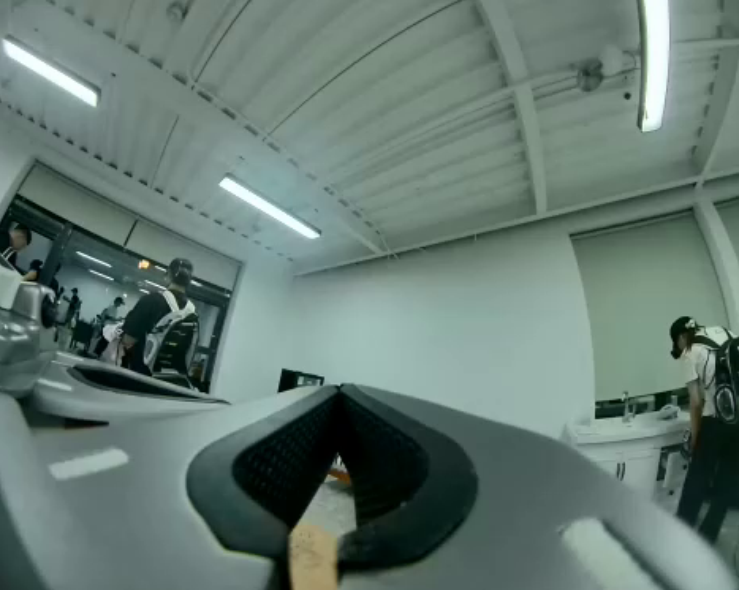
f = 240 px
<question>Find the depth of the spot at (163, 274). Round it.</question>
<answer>100 in.</answer>
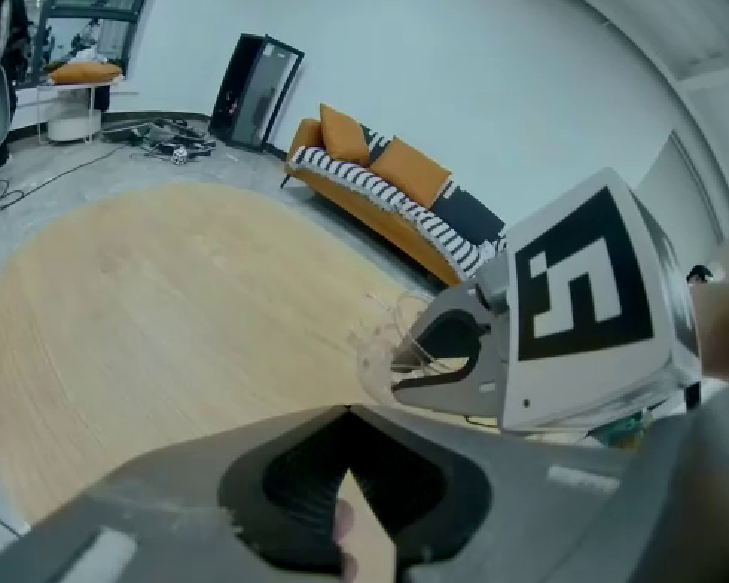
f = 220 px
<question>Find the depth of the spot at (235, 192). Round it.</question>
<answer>13 in.</answer>
